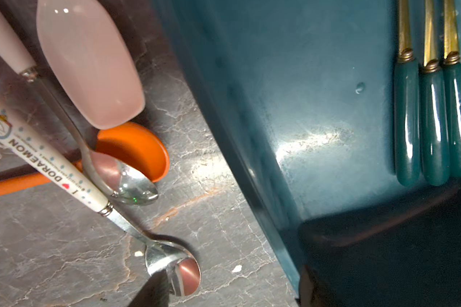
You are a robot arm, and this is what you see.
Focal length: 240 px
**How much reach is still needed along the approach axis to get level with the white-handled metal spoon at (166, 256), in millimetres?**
Approximately 60 millimetres

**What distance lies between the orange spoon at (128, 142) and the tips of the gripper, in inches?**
Approximately 3.5 inches

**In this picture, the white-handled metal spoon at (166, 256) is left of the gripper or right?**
Left

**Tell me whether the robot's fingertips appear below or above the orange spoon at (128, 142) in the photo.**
Below

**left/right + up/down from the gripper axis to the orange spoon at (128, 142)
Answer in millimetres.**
Left 60 millimetres and up 28 millimetres

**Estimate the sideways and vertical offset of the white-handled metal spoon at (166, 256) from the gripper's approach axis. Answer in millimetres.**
Left 49 millimetres and down 59 millimetres

